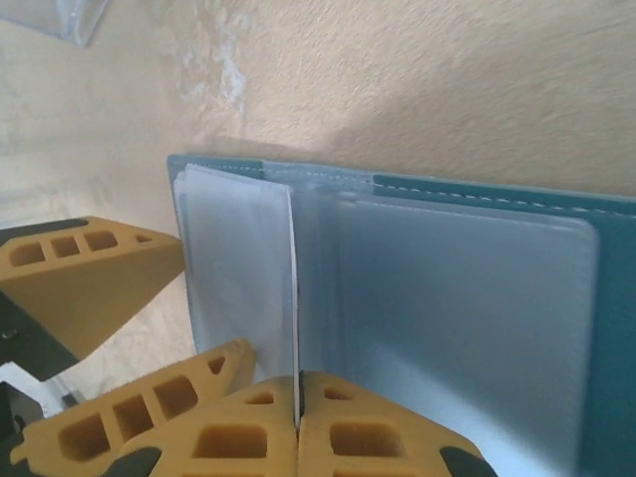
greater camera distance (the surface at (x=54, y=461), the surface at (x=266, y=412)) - The surface at (x=54, y=461)
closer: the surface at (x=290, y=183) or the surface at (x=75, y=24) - The surface at (x=290, y=183)
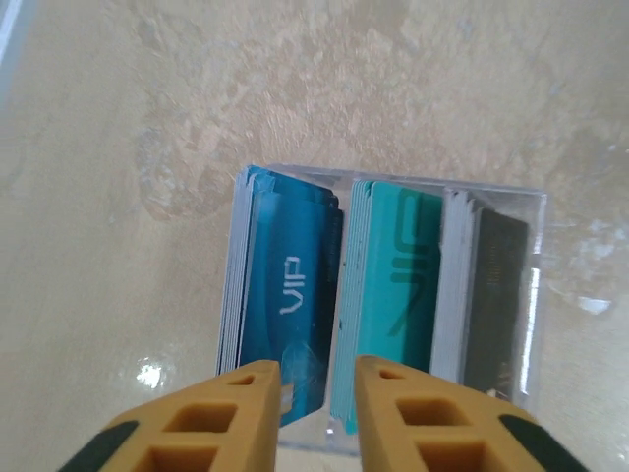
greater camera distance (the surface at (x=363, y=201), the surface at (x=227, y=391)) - The surface at (x=363, y=201)
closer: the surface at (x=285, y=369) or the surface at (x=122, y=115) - The surface at (x=285, y=369)
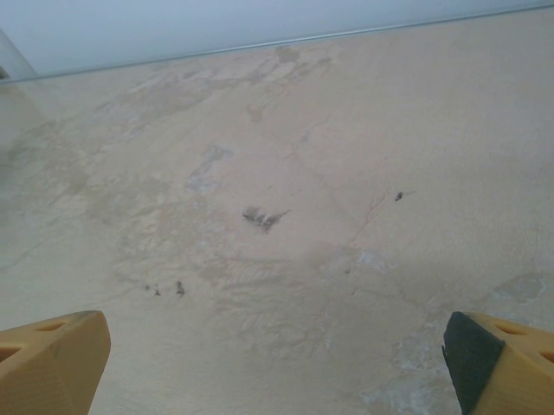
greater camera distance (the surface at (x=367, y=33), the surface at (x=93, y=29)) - The surface at (x=93, y=29)
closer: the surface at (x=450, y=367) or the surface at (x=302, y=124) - The surface at (x=450, y=367)
